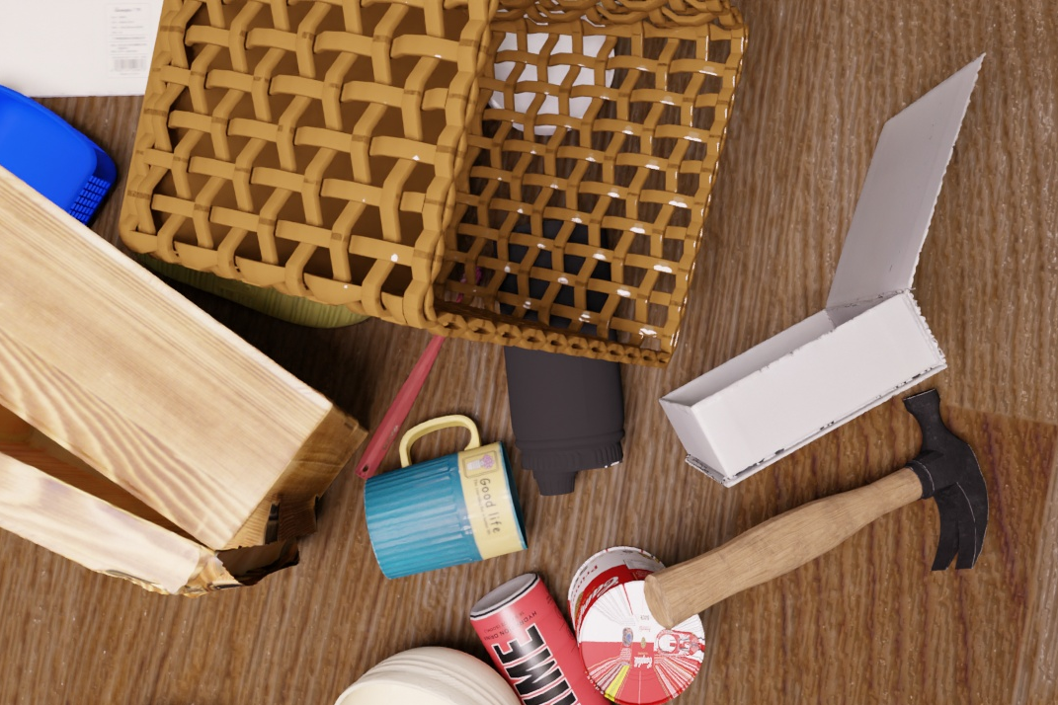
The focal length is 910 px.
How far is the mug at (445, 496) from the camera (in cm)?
68.6
